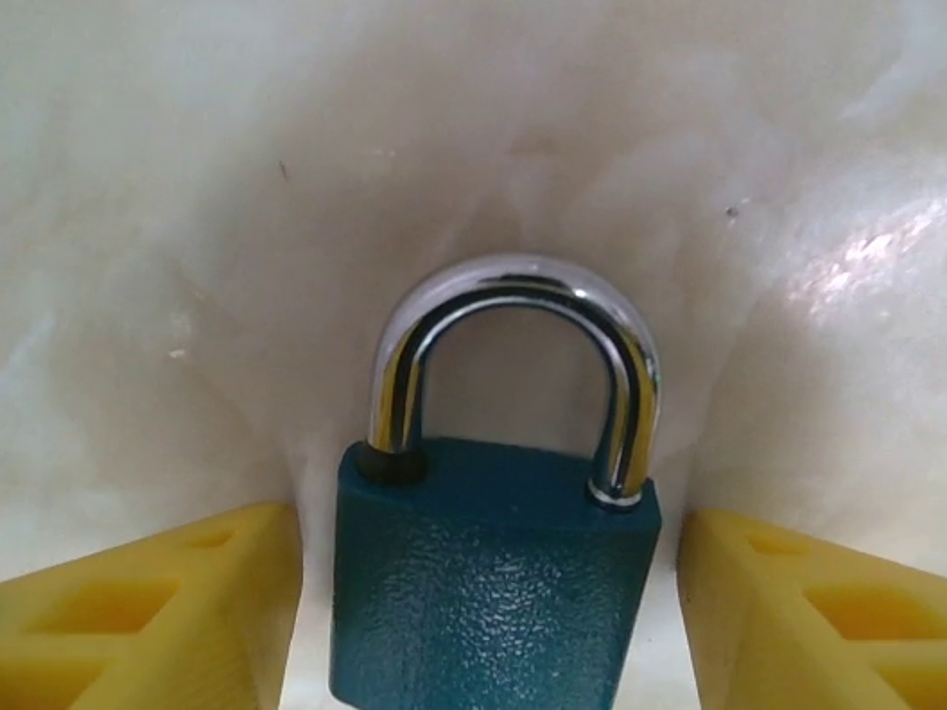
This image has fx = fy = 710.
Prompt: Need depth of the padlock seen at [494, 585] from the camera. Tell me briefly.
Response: Roughly 8.1 centimetres.

